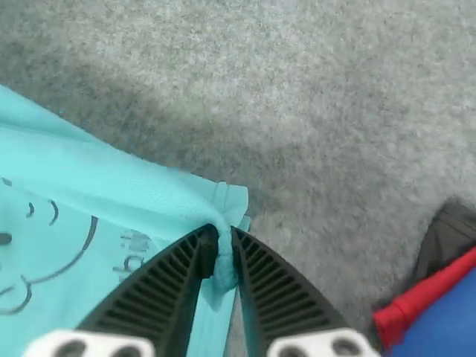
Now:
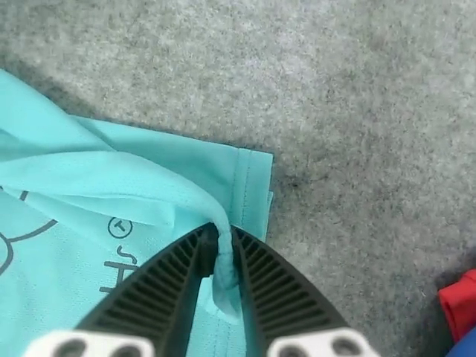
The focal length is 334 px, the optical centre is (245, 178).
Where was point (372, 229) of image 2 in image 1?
[320, 264]
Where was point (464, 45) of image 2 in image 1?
[389, 119]
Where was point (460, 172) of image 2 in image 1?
[389, 217]
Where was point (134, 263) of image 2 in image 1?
hidden
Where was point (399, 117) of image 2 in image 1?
[338, 175]
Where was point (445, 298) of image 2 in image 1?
[378, 320]
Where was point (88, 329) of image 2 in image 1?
on the gripper
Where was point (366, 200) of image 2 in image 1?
[314, 241]
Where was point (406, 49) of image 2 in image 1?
[343, 123]
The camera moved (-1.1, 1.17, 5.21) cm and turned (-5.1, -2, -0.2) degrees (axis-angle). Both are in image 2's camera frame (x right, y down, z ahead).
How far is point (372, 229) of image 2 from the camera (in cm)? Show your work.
Match in image 1: (320, 264)
Lens distortion: small
Without the rotation = (320, 264) rotated by (5.1, 2, 0.2) degrees = (331, 234)
Disparity in x = 331 - 372 = -41 px
Pixels from centre = 331 - 245 = 86 px
Depth = (focal length · move right - pixels from centre · move ahead) / disparity = (334 · (-1.1) - 86 · 5.21) / (-41) = (-367.4 - 448.06) / (-41) = -815.46 / (-41) = 19.9 cm
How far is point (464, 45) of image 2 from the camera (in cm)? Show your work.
Match in image 1: (389, 119)
Lens distortion: small
Without the rotation = (389, 119) rotated by (5.1, 2, 0.2) degrees = (406, 87)
Disparity in x = 406 - 464 = -58 px
Pixels from centre = 406 - 245 = 161 px
Depth = (focal length · move right - pixels from centre · move ahead) / disparity = (334 · (-1.1) - 161 · 5.21) / (-58) = (-367.4 - 838.81) / (-58) = -1206.21 / (-58) = 20.8 cm
